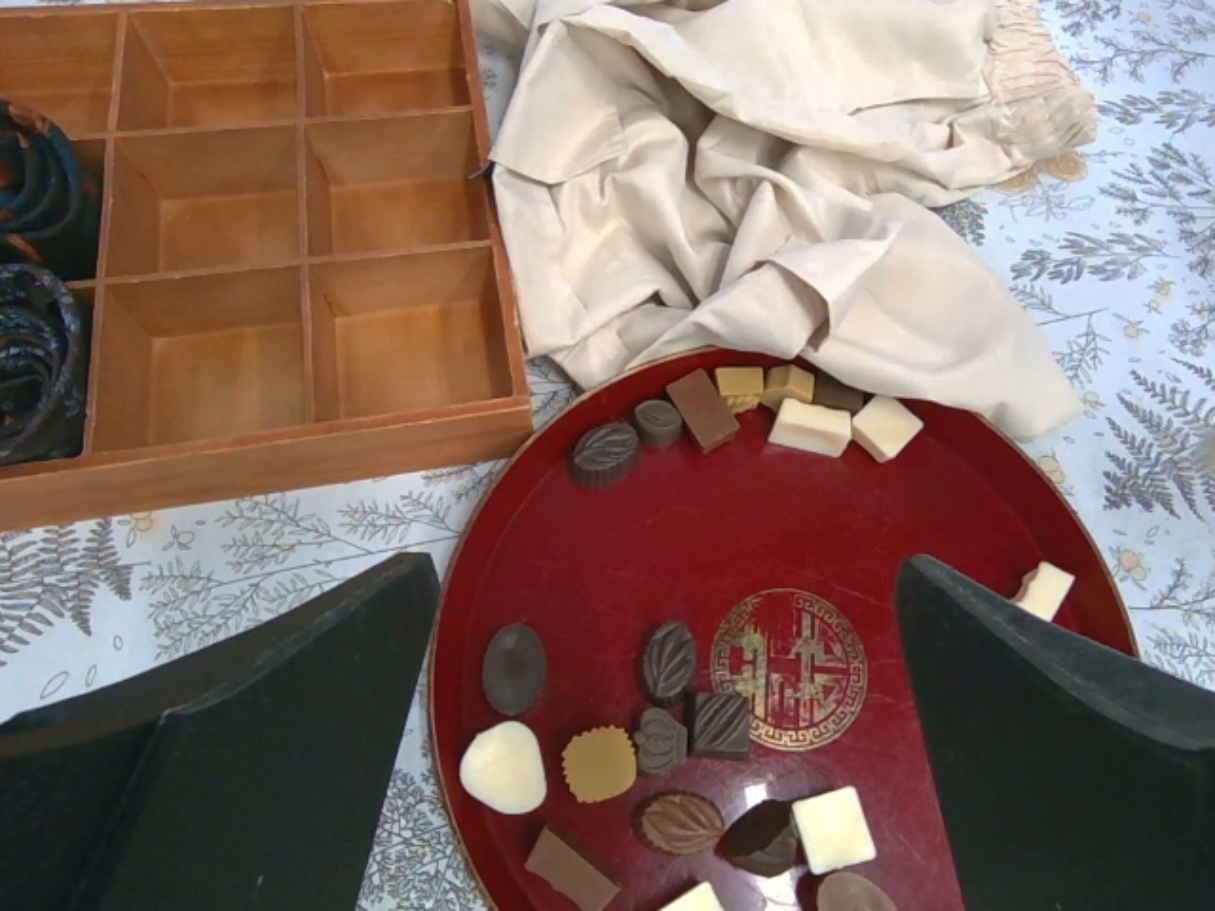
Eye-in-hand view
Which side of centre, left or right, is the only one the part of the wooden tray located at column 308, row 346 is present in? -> left
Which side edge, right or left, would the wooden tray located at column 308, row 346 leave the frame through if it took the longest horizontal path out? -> right
